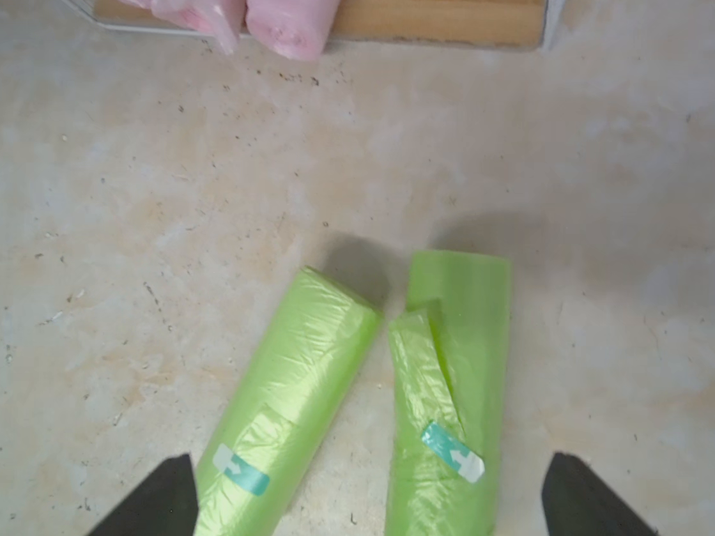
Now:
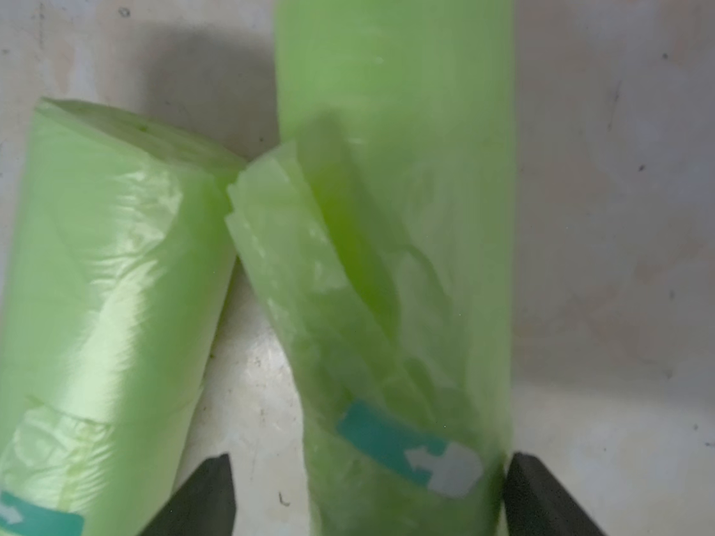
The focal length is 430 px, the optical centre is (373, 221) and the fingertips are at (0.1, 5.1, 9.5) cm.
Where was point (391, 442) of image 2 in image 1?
[445, 445]
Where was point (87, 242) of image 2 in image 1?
[315, 333]
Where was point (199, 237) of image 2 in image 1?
[364, 340]
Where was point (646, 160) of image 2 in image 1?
[575, 341]
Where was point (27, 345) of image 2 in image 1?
[270, 377]
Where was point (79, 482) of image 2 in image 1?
[278, 455]
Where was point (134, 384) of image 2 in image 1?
[318, 406]
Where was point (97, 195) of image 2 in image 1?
[323, 312]
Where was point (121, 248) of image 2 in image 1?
[330, 338]
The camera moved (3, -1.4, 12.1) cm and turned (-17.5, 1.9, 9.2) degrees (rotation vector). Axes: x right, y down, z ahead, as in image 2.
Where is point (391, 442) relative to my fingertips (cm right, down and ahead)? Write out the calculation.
In image 1: (445, 445)
Lens distortion: small, but non-square pixels can throw off triangulation
Estimated depth ≈ 7.7 cm
Right of the camera ≈ 0.3 cm
Down from the camera ≈ 3.7 cm
Offset = (right, down, depth) - fingertips = (0.3, 3.7, 7.7) - (0.1, 5.1, 9.5) = (0.2, -1.4, -1.8) cm
Would the fingertips close on that exact spot? no
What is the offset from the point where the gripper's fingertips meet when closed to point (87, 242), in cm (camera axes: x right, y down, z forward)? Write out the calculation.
In image 1: (315, 333)
Lens distortion: small
With the camera's turn undone = (315, 333) rotated by (17.5, -1.9, -9.2) degrees = (310, 209)
Shift in x = 310 - 87 = 223 px
Pixels from centre = 310 - 373 = -63 px
Depth = (focal length × move right - pixels from centre × move ahead) / shift = (430 × 3 - (-63) × 12.1) / 223 = (1290 - (-762.3)) / 223 = 2052.3 / 223 = 9.2 cm
Right of the camera = (x - centre x) × depth / focal length = (87 - 373) × 9.2 / 430 = -6.1 cm
Down from the camera = (y - centre y) × depth / focal length = (242 - 221) × 9.2 / 430 = 0.4 cm
Offset = (right, down, depth) - fingertips = (-6.1, 0.4, 9.2) - (0.1, 5.1, 9.5) = (-6.2, -4.7, -0.3) cm
Would the fingertips close on that exact spot? no
